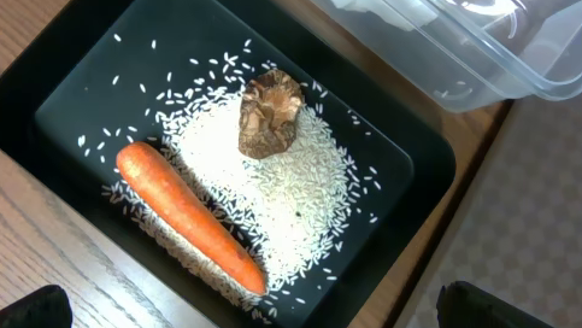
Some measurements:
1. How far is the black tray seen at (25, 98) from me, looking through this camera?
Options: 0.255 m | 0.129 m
0.255 m
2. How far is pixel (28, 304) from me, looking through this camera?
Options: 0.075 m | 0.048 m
0.075 m
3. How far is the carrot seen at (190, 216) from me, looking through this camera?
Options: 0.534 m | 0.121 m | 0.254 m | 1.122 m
0.254 m
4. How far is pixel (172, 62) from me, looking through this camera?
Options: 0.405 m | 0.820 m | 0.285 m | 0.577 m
0.285 m
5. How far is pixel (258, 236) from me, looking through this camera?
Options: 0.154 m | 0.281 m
0.281 m
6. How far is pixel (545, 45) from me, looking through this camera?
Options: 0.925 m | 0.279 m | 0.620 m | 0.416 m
0.279 m
